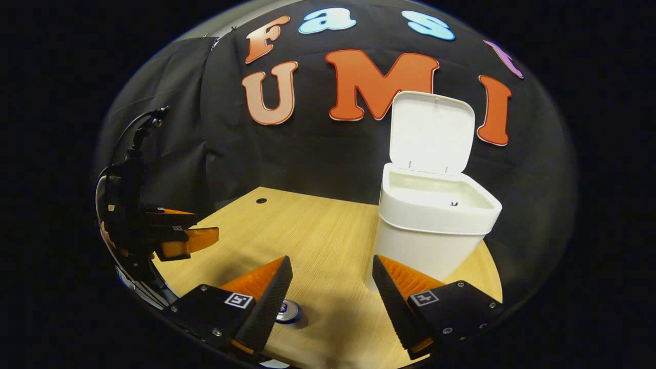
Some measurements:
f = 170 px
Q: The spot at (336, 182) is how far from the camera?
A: 24.3 inches.
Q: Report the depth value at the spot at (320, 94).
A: 17.3 inches.
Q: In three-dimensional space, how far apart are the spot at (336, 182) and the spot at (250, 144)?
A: 16.4 inches.
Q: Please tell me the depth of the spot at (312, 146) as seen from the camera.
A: 21.9 inches.
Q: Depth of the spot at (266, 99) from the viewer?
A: 19.5 inches.
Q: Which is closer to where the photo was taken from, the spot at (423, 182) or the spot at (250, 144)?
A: The spot at (423, 182).
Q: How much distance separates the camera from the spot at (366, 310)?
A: 10.0 inches.
